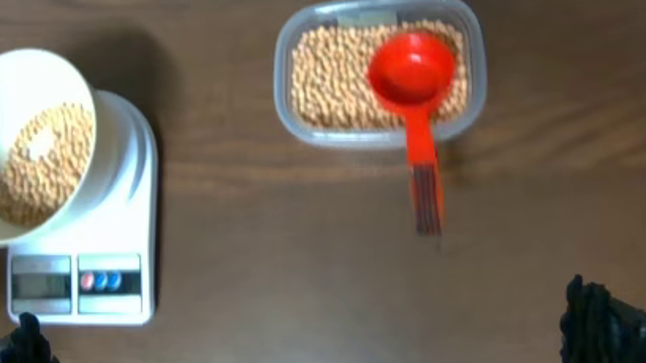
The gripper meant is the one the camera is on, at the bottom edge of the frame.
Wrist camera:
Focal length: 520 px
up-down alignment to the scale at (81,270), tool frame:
22 cm down
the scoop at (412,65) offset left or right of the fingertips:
9 cm right
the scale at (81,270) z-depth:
47 cm
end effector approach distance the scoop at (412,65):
33 cm
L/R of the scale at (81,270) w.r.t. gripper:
left
